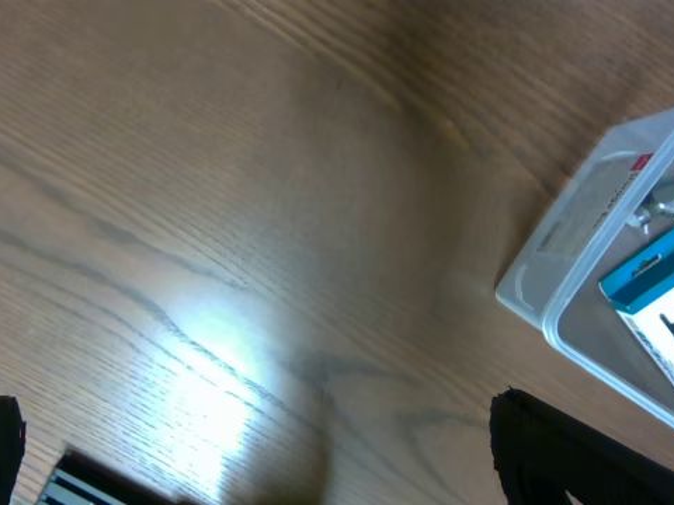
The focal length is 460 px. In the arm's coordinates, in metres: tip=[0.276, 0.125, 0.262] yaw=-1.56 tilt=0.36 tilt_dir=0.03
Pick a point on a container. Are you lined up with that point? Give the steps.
Container: pixel (657, 149)
Where the gripper would land: (271, 264)
Error right in the picture ≈ 0.226 m
Error up in the picture ≈ 0.081 m
Picture right, in the arm's axes = (cos(yaw), sin(yaw)) = (cos(-1.56), sin(-1.56)) = (0.011, -1.000)
Picture up, in the arm's axes = (-sin(yaw), cos(yaw)) = (1.000, 0.011)
Move = error right × picture right + error up × picture up = 0.226 × (0.011, -1.000) + 0.081 × (1.000, 0.011) = (0.083, -0.225) m
Target = tip + move = (0.276, 0.125) + (0.083, -0.225) = (0.359, -0.100) m
Distance to move = √(0.083² + (-0.225)²) = 0.240 m
Lined up (within 0.02 m)? 0.240 ≥ 0.02, so no
